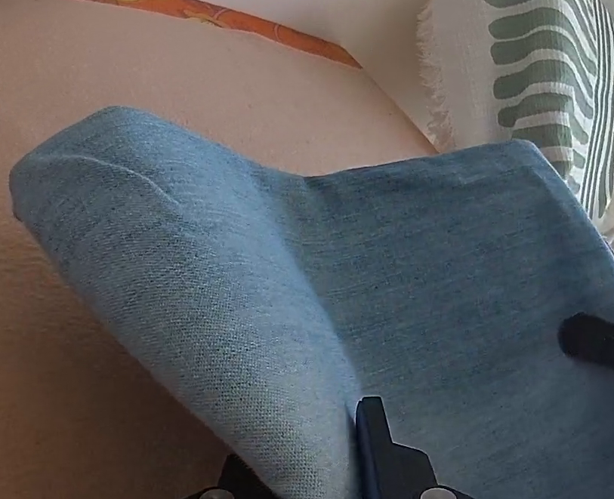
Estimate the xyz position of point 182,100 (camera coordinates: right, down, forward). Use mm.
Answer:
(-92, -110, 322)

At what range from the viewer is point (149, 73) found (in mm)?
322

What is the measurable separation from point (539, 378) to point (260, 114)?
0.292m

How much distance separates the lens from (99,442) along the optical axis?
0.462 ft

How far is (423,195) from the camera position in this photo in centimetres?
20.3

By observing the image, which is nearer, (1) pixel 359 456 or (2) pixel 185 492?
(1) pixel 359 456

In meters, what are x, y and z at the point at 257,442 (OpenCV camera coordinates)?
(-0.010, 0.036, 0.082)

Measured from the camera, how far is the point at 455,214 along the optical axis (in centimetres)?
20.1

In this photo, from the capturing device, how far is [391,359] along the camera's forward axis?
0.176m

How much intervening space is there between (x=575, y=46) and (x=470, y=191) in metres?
0.549

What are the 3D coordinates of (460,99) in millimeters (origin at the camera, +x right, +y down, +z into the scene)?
(203, -206, 580)

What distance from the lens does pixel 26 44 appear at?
0.264 m

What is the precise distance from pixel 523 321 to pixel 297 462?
0.143 metres

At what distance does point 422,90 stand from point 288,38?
214 mm

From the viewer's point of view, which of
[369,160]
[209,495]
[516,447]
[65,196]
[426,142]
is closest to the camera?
[209,495]

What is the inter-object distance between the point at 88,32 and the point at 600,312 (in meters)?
0.396

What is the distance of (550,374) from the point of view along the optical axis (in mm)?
177

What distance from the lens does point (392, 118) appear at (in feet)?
1.804

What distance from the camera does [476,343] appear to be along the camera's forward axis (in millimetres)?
185

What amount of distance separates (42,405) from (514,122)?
610mm

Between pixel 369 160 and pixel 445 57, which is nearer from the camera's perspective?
pixel 369 160

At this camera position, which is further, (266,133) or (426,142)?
(426,142)

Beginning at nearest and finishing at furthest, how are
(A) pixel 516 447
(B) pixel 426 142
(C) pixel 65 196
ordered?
(C) pixel 65 196, (A) pixel 516 447, (B) pixel 426 142
